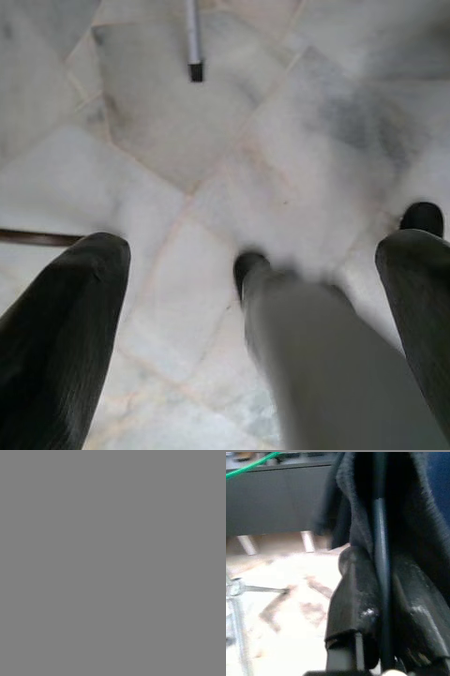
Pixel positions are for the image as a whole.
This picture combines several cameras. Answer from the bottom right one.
> Identify the one closer to the camera: the point at (312, 623) or the point at (379, 515).
The point at (379, 515).
> need distance the point at (379, 515) to the point at (270, 586)
Don't use digits.
One hundred six centimetres.
> Measure the point at (259, 495) to the point at (312, 623), straight line. Don't use digits.
Sixty-three centimetres.
> Is it the case that the point at (270, 586) is closer to the camera than the point at (259, 495)?
No.
